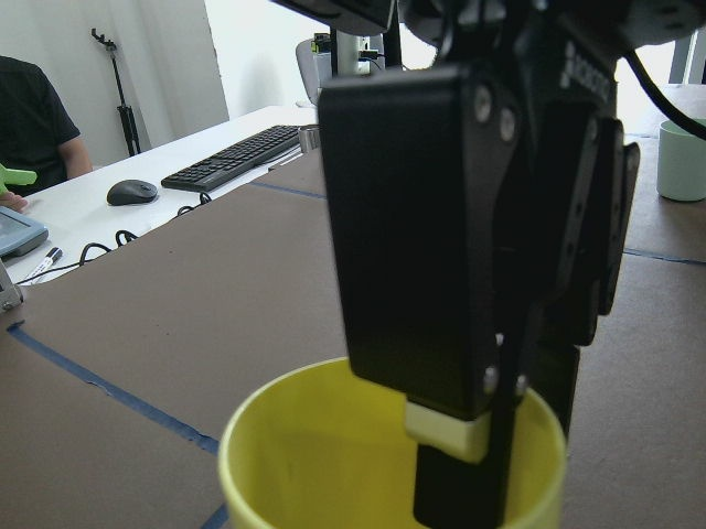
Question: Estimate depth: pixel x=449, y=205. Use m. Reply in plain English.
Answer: Seen from the camera, pixel x=449, y=205 lies at a depth of 0.094 m.

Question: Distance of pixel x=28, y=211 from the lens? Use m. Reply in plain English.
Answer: Along the camera's viewing axis, pixel x=28, y=211 is 1.100 m out.

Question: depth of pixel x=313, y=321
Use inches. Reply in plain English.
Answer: The depth of pixel x=313, y=321 is 18.9 in.

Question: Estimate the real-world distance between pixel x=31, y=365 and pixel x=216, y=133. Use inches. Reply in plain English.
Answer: Measured in 3D, the distance from pixel x=31, y=365 to pixel x=216, y=133 is 45.2 in.

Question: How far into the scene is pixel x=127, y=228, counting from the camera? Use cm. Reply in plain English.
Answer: The distance from the camera to pixel x=127, y=228 is 96.3 cm.

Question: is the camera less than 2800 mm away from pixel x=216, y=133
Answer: Yes

